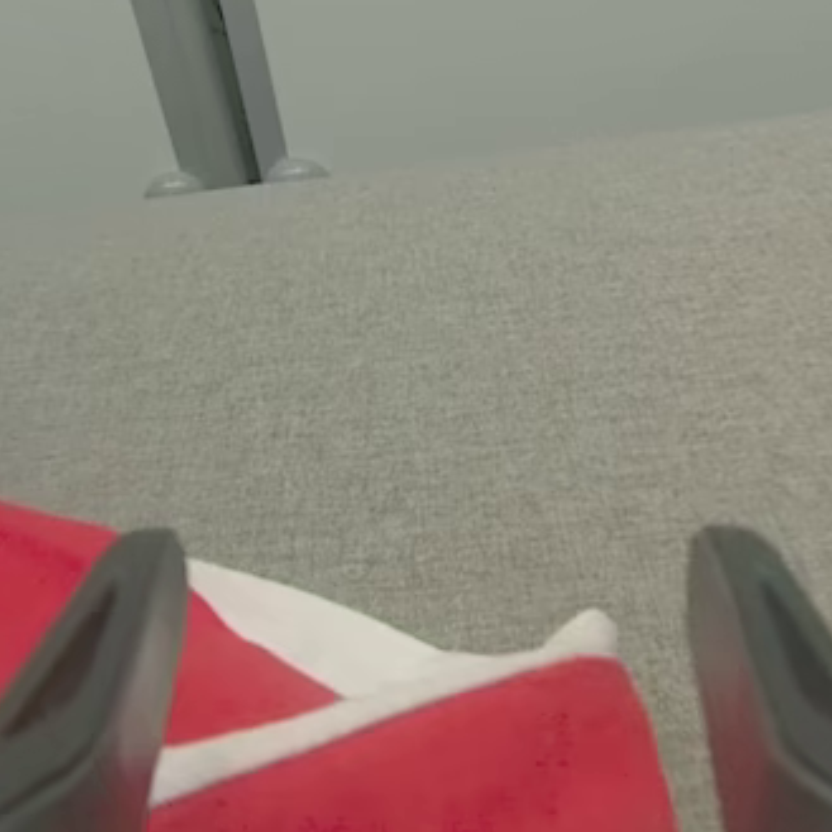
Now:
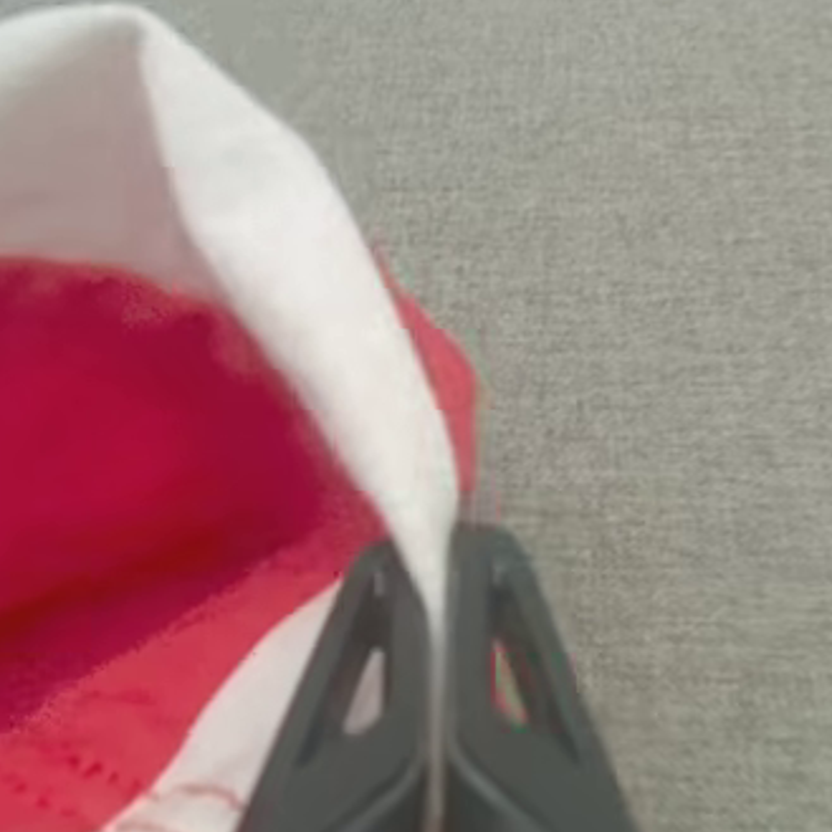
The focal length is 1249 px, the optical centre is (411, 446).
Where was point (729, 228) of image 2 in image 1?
[505, 366]
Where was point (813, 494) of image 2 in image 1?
[566, 526]
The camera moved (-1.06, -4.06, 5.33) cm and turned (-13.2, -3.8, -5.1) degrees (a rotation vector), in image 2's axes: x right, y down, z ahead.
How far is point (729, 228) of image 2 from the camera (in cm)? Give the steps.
Same point in image 1: (505, 366)
Lens distortion: small
With the camera's turn undone = (505, 366) rotated by (13.2, 3.8, 5.1) degrees = (615, 79)
Disparity in y = 79 − 228 = -149 px
Pixels from centre = 79 − 446 = -367 px
Depth = (focal length × move down − pixels from centre × move ahead) / disparity = (1249 × (-4.06) − (-367) × 5.33) / (-149) = (-5070.94 − (-1956.11)) / (-149) = -3114.83 / (-149) = 20.9 cm
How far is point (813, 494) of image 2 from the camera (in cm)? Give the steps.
Same point in image 1: (566, 526)
Lens distortion: small
With the camera's turn undone = (566, 526) rotated by (13.2, 3.8, 5.1) degrees = (658, 253)
Disparity in y = 253 − 494 = -241 px
Pixels from centre = 253 − 446 = -193 px
Depth = (focal length × move down − pixels from centre × move ahead) / disparity = (1249 × (-4.06) − (-193) × 5.33) / (-241) = (-5070.94 − (-1028.69)) / (-241) = -4042.25 / (-241) = 16.8 cm
